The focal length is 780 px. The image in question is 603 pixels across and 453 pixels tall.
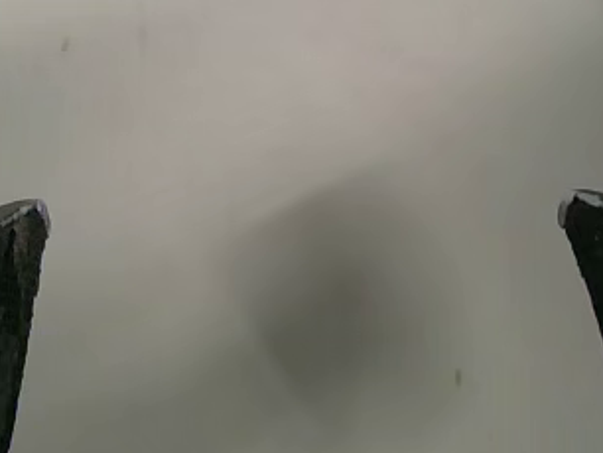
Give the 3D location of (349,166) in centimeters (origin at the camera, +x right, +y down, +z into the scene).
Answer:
(0.9, -1.2, 15.5)

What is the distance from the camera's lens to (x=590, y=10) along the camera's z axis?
0.195m

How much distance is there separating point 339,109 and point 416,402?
2.41 inches

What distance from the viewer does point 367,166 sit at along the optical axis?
155 millimetres

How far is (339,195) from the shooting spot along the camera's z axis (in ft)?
0.495

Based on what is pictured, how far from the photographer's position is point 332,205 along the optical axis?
149 mm

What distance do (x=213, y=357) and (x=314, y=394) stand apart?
18mm

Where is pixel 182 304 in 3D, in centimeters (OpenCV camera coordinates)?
(-2.0, 1.3, 13.2)

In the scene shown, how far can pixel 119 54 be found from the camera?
0.516 feet

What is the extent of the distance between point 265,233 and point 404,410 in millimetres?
39

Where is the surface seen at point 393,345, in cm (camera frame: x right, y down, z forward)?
(1.6, 2.0, 13.8)

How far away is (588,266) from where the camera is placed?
100mm

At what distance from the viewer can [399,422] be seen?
0.434 ft

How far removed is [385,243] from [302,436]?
39 millimetres

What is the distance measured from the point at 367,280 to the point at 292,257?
14mm

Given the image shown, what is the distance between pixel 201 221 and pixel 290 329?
0.025 meters

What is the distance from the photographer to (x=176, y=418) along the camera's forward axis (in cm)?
12.2

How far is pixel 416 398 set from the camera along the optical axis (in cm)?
13.5
